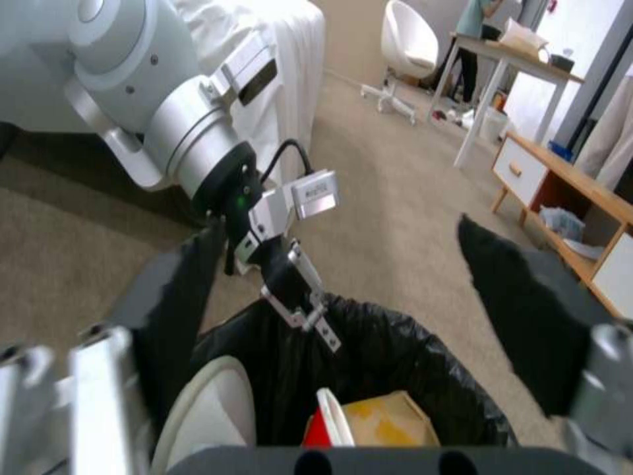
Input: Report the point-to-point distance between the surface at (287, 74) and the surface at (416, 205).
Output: 1.15 m
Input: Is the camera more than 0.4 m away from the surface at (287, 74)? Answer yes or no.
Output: yes
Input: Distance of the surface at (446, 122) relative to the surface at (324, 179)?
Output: 4.11 m
